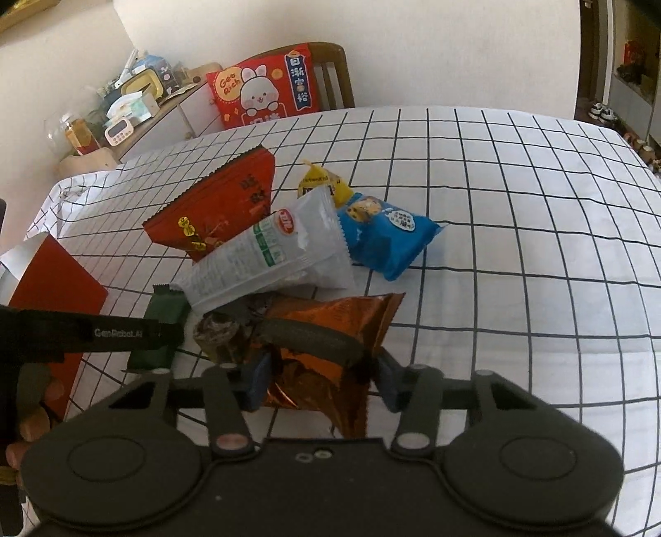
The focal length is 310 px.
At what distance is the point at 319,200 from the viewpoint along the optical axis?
19.1 centimetres

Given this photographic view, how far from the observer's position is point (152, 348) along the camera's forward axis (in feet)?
0.541

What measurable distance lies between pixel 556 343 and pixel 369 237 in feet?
0.481

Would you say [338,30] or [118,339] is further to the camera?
[338,30]

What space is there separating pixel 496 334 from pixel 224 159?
1.312 feet

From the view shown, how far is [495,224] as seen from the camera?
21.8 centimetres

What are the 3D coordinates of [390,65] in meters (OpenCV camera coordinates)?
(0.216, -0.700, 0.799)

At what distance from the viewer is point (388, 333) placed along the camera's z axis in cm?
19.1

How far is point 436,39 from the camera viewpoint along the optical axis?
2.234 feet

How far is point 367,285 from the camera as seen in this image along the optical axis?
0.217 metres

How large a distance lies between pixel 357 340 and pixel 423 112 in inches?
14.01

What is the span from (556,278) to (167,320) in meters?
0.309

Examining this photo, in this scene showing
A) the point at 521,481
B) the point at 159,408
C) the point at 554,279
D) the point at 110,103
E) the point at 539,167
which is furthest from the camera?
the point at 110,103

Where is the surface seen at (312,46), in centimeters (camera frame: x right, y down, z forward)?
(-3.7, -73.3, 75.4)

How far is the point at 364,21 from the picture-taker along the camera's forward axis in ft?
2.265

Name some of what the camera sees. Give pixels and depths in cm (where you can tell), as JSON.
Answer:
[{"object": "cluttered sideboard", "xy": [136, 110], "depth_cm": 64.7}, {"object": "blue cookie packet", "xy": [388, 236], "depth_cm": 19.3}, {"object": "orange foil bag", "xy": [325, 313], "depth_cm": 14.2}, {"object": "small yellow packet", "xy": [320, 181]}, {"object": "red rabbit cushion", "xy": [263, 86], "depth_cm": 81.0}, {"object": "green packet", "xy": [164, 303], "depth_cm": 24.9}]

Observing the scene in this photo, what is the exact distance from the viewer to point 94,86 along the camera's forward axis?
2.066ft

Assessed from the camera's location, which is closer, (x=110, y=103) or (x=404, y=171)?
(x=404, y=171)
